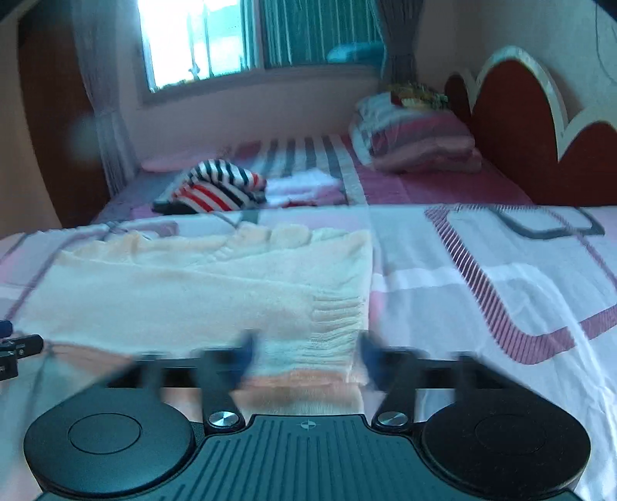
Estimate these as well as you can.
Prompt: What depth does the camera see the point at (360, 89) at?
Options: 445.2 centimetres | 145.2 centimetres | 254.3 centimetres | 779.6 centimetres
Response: 145.2 centimetres

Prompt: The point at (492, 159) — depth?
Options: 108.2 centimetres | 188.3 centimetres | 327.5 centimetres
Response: 108.2 centimetres

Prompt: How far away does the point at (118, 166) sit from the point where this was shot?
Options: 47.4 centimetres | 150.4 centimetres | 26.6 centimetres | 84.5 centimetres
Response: 150.4 centimetres

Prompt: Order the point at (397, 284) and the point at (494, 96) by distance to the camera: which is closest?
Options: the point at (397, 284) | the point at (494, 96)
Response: the point at (397, 284)

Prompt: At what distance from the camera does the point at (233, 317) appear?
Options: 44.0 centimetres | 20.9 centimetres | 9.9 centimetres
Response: 20.9 centimetres

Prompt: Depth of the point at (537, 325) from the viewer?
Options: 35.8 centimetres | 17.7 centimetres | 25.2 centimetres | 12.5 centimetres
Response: 17.7 centimetres

